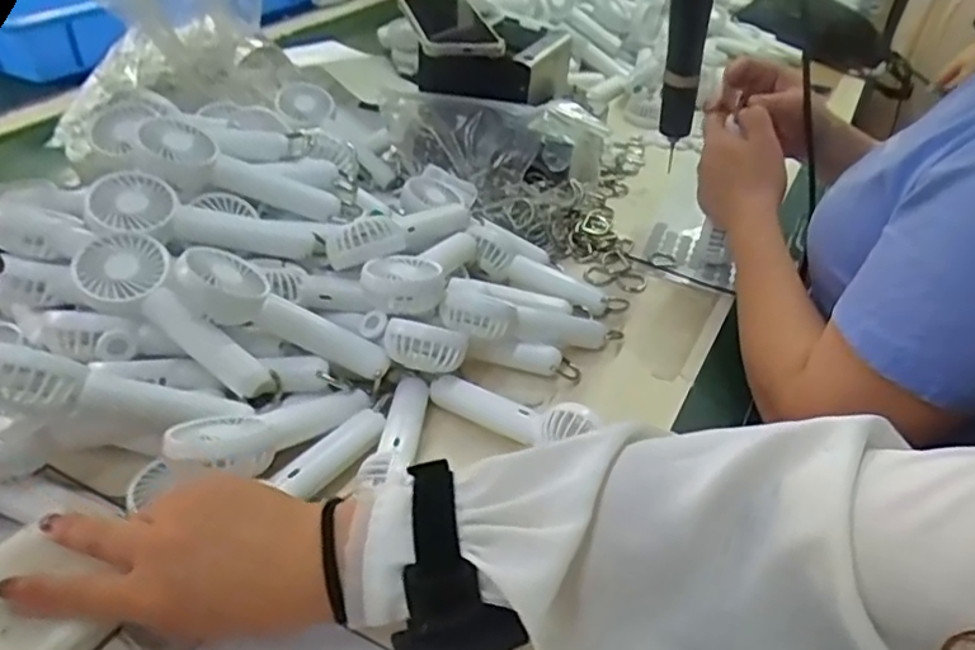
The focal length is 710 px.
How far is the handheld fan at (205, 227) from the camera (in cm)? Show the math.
Endpoints: (83, 197), (316, 240)
Real size ≈ 17.7 cm
Apparent size = sqrt((316 - 83)^2 + (240 - 197)^2) = 237 px
Distance = focal length * real size / apparent size = 710 * 17.7 / 237 = 53.0 cm
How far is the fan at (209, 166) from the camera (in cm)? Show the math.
Endpoints: (136, 128), (325, 221)
Real size ≈ 16.4 cm
Apparent size = sqrt((325 - 136)^2 + (221 - 128)^2) = 211 px
Distance = focal length * real size / apparent size = 710 * 16.4 / 211 = 55.2 cm
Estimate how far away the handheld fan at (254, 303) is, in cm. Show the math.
Endpoints: (177, 258), (379, 379)
Real size ≈ 16.4 cm
Apparent size = sqrt((379 - 177)^2 + (379 - 258)^2) = 235 px
Distance = focal length * real size / apparent size = 710 * 16.4 / 235 = 49.5 cm
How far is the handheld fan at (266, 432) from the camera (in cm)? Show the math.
Endpoints: (161, 447), (367, 407)
Real size ≈ 13.4 cm
Apparent size = sqrt((367 - 161)^2 + (447 - 407)^2) = 210 px
Distance = focal length * real size / apparent size = 710 * 13.4 / 210 = 45.3 cm
